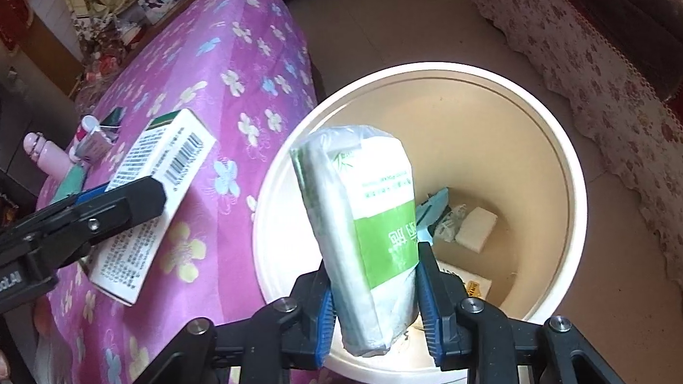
Suppose one were moved onto the camera's line of sight to the other, both keeping their distances. Which of the green-and-white tissue pack at pixel (355, 175) or the white foam block at pixel (478, 223) would do the blocking? the green-and-white tissue pack
A box must be placed so both the white foam block at pixel (478, 223) and the green-and-white tissue pack at pixel (355, 175) are to its right in the image. Which one should it sit just beside, the white foam block at pixel (478, 223) or the green-and-white tissue pack at pixel (355, 175)? the green-and-white tissue pack
Suppose someone stood far beyond both objects, looking straight back toward the camera. Which would be nearer to them, the green-and-white tissue pack at pixel (355, 175) or the white foam block at pixel (478, 223)? the white foam block
Would lifting the white foam block at pixel (478, 223) straight up in the picture leave it on the right side of the image? yes
